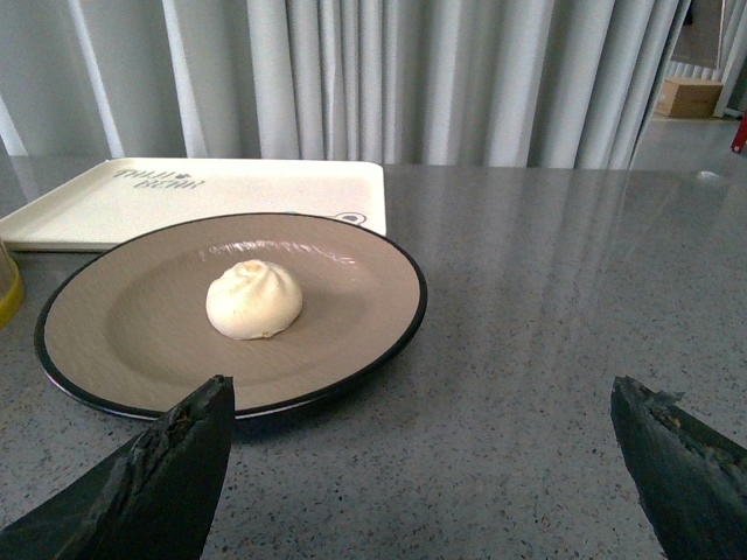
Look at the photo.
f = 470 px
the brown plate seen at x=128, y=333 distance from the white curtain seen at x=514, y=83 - 59.9 centimetres
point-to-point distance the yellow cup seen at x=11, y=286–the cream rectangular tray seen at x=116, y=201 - 22.9 centimetres
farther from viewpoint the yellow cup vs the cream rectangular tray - the cream rectangular tray
